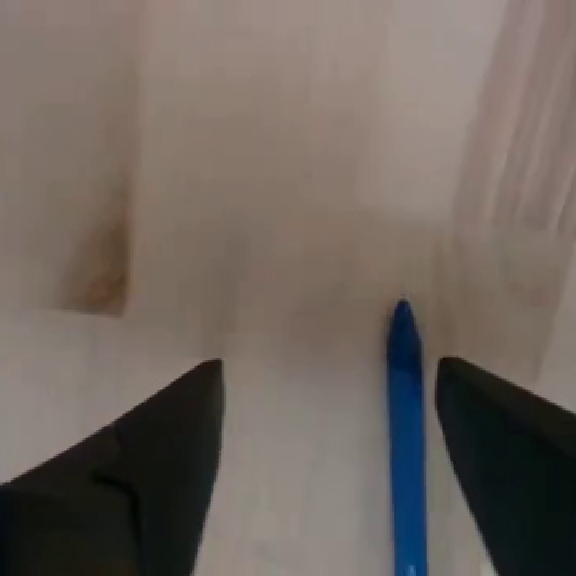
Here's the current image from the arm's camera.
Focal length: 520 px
> What lateral and vertical jog brings the TCP onto the line toward the pen at x=408, y=448 (millimetres)? A rough figure will do. Just the number. Positive means right and up.
20, -22
> depth from camera for the pen at x=408, y=448
(Unit: millimetres) A rough figure will do. Just the number.
122
